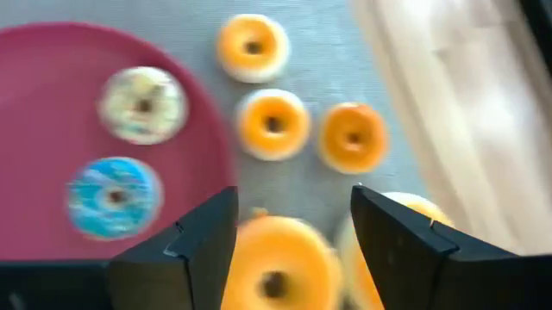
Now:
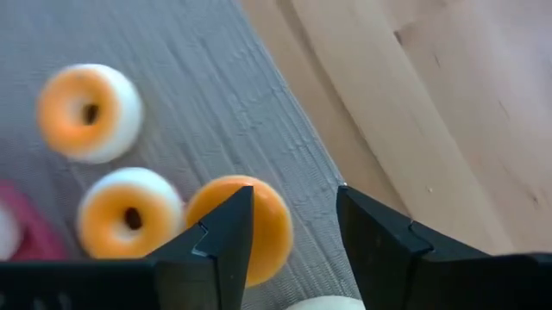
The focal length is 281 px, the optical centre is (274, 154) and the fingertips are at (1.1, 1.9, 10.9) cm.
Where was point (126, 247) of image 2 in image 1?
[268, 144]
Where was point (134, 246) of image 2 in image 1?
[274, 144]
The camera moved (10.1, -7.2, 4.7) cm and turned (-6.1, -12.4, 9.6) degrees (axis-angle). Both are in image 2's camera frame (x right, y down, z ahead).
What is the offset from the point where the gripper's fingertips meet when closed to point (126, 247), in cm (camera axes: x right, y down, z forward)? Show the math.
Match in image 1: (268, 144)
Lens distortion: small
With the camera's turn undone = (268, 144) rotated by (6.1, 12.4, -9.6) degrees = (325, 109)
Shift in x = 325 - 126 = 199 px
Pixels from centre = 325 - 274 = 51 px
Depth = (focal length * move right - pixels from centre * move ahead) / shift = (281 * 10.1 - 51 * 4.7) / 199 = (2838.1 - 239.7) / 199 = 2598.4 / 199 = 13.1 cm
Right of the camera = (x - centre x) * depth / focal length = (126 - 274) * 13.1 / 281 = -6.9 cm
Down from the camera = (y - centre y) * depth / focal length = (247 - 154) * 13.1 / 281 = 4.3 cm
Offset = (right, down, depth) - fingertips = (-6.9, 4.3, 13.1) - (1.1, 1.9, 10.9) = (-8.0, 2.4, 2.2) cm
Between the fingers? no
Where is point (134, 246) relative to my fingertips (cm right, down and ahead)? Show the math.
Match in image 1: (274, 144)
Lens distortion: small
With the camera's turn undone = (274, 144) rotated by (6.1, 12.4, -9.6) degrees = (332, 108)
Shift in x = 332 - 134 = 198 px
Pixels from centre = 332 - 274 = 58 px
Depth = (focal length * move right - pixels from centre * move ahead) / shift = (281 * 10.1 - 58 * 4.7) / 198 = (2838.1 - 272.6) / 198 = 2565.5 / 198 = 13.0 cm
Right of the camera = (x - centre x) * depth / focal length = (134 - 274) * 13.0 / 281 = -6.5 cm
Down from the camera = (y - centre y) * depth / focal length = (246 - 154) * 13.0 / 281 = 4.3 cm
Offset = (right, down, depth) - fingertips = (-6.5, 4.3, 13.0) - (1.1, 1.9, 10.9) = (-7.6, 2.4, 2.1) cm
Between the fingers? no
